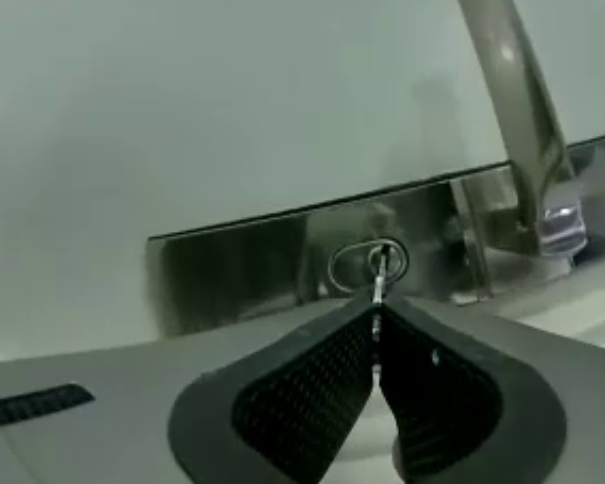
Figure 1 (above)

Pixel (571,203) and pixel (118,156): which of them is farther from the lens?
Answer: pixel (118,156)
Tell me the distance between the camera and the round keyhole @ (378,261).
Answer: about 164 mm
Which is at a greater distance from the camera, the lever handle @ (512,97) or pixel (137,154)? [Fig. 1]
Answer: pixel (137,154)
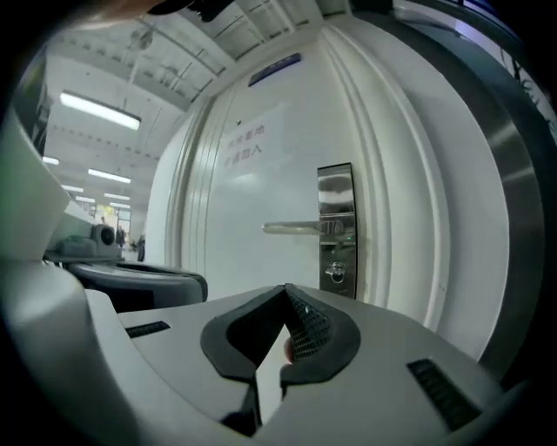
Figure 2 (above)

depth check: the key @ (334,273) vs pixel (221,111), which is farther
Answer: pixel (221,111)
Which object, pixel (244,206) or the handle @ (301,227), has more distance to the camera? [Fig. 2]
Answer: pixel (244,206)
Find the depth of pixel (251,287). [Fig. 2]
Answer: about 310 mm
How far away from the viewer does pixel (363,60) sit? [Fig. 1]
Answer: about 164 mm
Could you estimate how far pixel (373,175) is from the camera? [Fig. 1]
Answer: about 167 mm
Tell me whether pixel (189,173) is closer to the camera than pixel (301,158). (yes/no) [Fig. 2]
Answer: no
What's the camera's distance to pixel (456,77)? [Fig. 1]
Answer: about 154 mm
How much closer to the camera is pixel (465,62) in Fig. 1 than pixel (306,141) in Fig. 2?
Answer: 136 mm
